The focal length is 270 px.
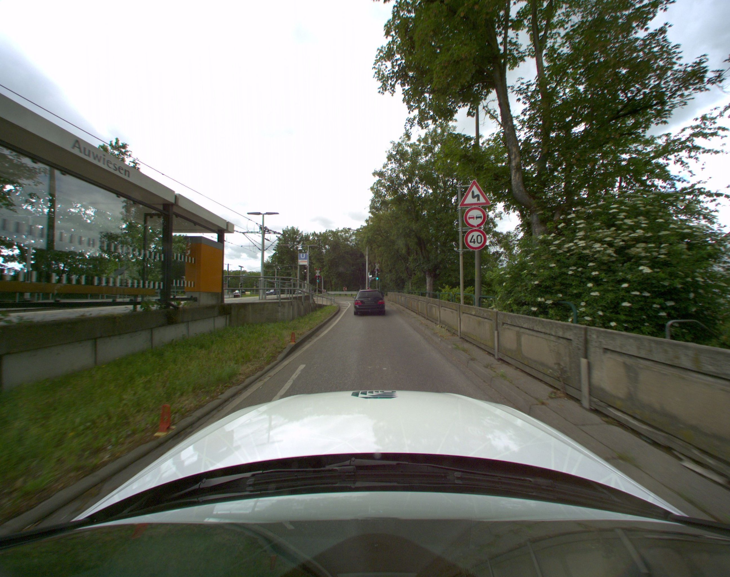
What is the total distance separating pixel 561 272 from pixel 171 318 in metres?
10.0

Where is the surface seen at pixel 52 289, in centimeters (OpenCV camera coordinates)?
(-493, 4, 424)

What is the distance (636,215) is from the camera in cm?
708

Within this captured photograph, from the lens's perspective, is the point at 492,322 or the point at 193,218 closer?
the point at 492,322

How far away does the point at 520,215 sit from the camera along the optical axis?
28.8ft

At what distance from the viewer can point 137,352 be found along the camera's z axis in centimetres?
544

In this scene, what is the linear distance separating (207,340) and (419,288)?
25507 millimetres

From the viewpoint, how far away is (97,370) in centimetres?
424

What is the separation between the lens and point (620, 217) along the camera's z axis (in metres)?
7.62

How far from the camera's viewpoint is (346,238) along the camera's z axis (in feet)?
180

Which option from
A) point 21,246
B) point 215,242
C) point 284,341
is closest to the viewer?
point 284,341

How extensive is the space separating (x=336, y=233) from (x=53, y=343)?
164ft

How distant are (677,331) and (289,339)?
9578 mm

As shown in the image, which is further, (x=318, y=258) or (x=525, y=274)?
(x=318, y=258)

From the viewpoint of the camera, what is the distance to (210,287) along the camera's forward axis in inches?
320

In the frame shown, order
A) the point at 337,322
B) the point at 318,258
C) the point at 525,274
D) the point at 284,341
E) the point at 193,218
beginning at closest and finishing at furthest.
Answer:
the point at 284,341 → the point at 193,218 → the point at 525,274 → the point at 337,322 → the point at 318,258

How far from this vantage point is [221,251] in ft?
28.7

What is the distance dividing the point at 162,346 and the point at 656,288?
11.1 meters

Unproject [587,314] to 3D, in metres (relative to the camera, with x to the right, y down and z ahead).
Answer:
(5.46, 0.68, 6.86)

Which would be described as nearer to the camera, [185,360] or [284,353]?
[185,360]

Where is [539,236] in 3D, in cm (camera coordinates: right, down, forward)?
(507, -148, 815)

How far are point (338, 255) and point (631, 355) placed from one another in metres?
46.3

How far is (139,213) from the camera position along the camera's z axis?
7.36m
